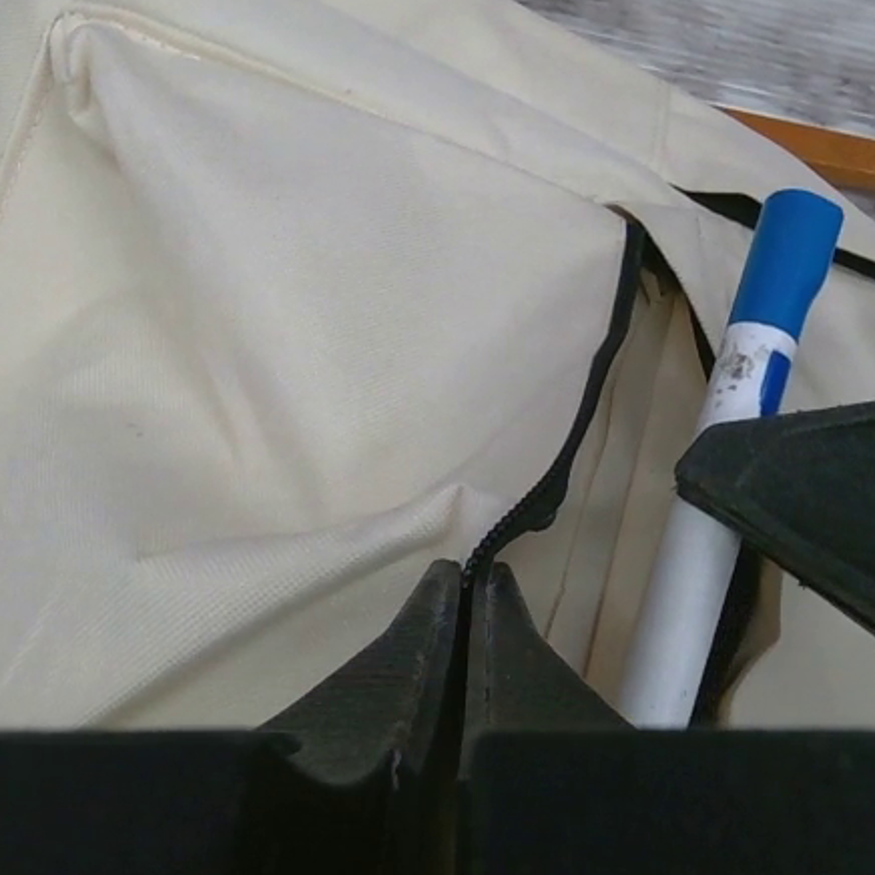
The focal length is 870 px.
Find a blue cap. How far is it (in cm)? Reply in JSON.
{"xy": [791, 249], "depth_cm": 17.7}
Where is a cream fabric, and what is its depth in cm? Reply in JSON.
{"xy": [135, 277], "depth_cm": 23.2}
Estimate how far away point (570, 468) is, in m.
0.226
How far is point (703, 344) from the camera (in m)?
0.247
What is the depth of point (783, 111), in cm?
37.1
